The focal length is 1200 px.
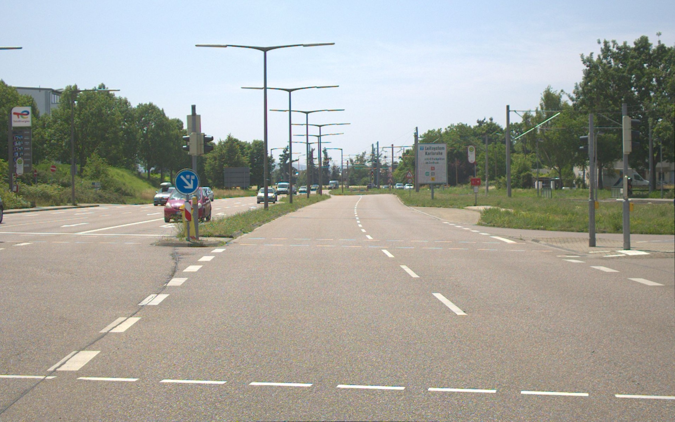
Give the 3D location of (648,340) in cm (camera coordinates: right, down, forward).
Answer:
(315, 134, 1210)

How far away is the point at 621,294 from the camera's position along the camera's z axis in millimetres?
17412

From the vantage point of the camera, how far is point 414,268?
872 inches

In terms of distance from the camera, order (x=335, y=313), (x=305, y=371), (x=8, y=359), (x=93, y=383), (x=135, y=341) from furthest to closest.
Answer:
1. (x=335, y=313)
2. (x=135, y=341)
3. (x=8, y=359)
4. (x=305, y=371)
5. (x=93, y=383)

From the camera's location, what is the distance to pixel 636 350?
11.3 metres

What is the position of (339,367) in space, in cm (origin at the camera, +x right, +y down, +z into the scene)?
(4, 136, 1028)

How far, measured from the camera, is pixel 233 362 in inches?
412

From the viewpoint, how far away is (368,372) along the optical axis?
391 inches

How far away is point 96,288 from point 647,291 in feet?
27.0

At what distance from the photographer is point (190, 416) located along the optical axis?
26.7ft

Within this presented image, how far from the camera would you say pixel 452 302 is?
16.0 metres

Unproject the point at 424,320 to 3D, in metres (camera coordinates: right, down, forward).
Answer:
(1.00, 1.28, 13.60)

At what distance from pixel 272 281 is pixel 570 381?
33.3ft

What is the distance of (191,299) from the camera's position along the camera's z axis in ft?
53.3

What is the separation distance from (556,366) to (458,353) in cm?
108

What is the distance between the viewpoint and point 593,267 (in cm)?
2327

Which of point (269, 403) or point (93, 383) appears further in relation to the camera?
point (93, 383)

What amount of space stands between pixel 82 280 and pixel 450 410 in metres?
12.0

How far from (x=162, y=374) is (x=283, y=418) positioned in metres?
2.03

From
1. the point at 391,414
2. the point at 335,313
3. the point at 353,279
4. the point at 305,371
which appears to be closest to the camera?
the point at 391,414

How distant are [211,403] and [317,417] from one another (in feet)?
3.10

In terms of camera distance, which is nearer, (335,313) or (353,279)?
(335,313)

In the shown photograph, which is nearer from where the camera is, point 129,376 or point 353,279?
point 129,376
